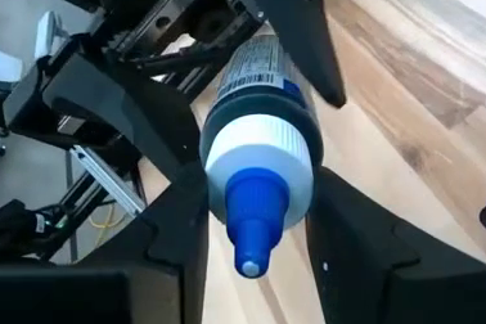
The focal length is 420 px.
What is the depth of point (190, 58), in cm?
59.0
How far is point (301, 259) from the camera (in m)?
0.40
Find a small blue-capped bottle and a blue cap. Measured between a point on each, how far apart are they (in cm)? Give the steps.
Small blue-capped bottle: at (261, 142), depth: about 9.4 cm
Blue cap: at (256, 187), depth: about 8.8 cm
Gap across the image: about 0.9 cm
Depth gap = 9.4 - 8.8 = 0.6 cm
Straight-line distance = sqrt(gap across the image^2 + depth gap^2) = sqrt(0.9^2 + 0.6^2) = 1.1 cm
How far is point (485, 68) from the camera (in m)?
0.35
